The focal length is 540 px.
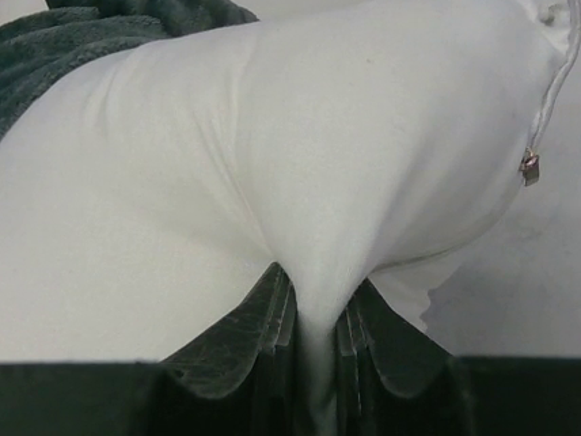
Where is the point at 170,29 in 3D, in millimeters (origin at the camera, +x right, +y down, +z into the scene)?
(-65, -101, 288)

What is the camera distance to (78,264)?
0.187 metres

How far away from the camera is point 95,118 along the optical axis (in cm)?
19.2

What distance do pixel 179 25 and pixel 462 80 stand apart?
0.194 meters

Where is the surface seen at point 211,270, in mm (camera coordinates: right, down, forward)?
(-24, 17, 166)

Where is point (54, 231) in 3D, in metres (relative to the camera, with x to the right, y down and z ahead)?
(-0.084, 0.005, 0.194)

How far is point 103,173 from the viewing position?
185 millimetres

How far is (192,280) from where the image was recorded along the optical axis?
168 millimetres

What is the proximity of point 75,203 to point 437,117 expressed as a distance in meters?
0.129

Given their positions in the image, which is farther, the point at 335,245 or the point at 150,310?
the point at 150,310

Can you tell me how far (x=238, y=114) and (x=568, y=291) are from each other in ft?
1.153

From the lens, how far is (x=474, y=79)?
14.3cm

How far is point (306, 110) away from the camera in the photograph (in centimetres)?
13.8

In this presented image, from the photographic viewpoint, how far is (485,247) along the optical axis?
1.393 feet

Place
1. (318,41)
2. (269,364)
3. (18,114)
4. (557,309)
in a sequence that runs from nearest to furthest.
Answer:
(269,364)
(318,41)
(18,114)
(557,309)

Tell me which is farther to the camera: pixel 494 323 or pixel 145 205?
pixel 494 323

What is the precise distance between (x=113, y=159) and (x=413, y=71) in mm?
104

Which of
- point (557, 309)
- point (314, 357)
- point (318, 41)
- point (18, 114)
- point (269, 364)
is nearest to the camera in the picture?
point (269, 364)

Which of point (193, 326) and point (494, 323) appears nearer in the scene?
point (193, 326)

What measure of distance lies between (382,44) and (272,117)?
3.7cm

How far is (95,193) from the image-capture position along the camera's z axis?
187mm

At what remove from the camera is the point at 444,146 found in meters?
0.136

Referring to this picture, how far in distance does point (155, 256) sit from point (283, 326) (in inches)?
3.45
